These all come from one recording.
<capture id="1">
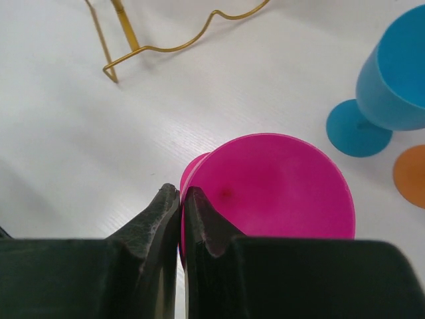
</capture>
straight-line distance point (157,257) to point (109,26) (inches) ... 18
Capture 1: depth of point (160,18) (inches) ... 17
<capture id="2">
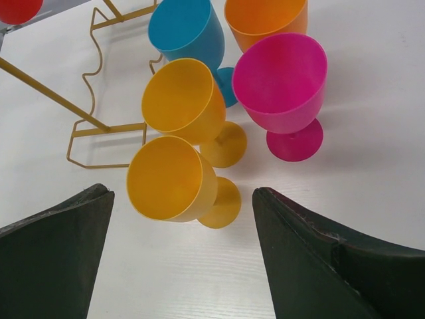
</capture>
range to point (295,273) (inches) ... 4
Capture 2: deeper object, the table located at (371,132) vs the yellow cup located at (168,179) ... table
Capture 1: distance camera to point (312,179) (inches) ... 6
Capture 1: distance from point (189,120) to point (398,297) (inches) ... 15
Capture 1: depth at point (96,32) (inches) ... 17
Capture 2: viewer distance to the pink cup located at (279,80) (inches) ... 13
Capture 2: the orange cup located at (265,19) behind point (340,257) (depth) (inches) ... 11
